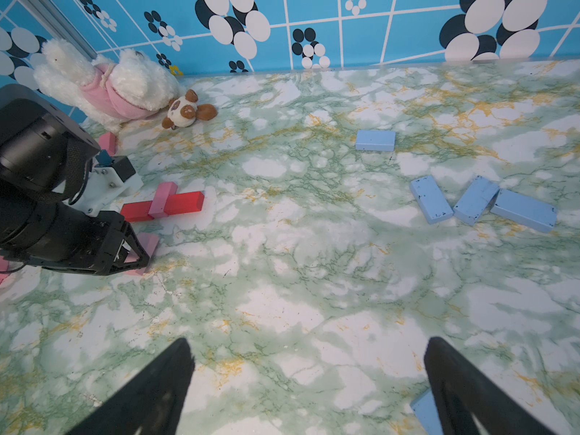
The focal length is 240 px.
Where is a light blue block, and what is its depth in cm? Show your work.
Pixel: (534, 213)
Edges: (520, 223), (530, 197)
Apparent size = √((530 − 520)² + (223 − 197)²) = 28 px
Actual size ≈ 3.3 cm
Depth = focal length × actual size ÷ apparent size = 240 × 3.3 ÷ 28 = 28.3 cm
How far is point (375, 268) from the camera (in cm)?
30.9
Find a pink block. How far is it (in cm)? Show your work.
Pixel: (166, 189)
Edges: (156, 218), (169, 182)
Apparent size = √((169 − 156)² + (218 − 182)²) = 38 px
Actual size ≈ 6.5 cm
Depth = focal length × actual size ÷ apparent size = 240 × 6.5 ÷ 38 = 41.1 cm
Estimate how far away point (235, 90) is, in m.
0.550
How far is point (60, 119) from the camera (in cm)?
21.6
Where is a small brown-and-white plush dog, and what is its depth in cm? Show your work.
Pixel: (183, 111)
Edges: (183, 96), (191, 124)
Apparent size = √((191 − 183)² + (124 − 96)²) = 29 px
Actual size ≈ 5.8 cm
Depth = focal length × actual size ÷ apparent size = 240 × 5.8 ÷ 29 = 48.0 cm
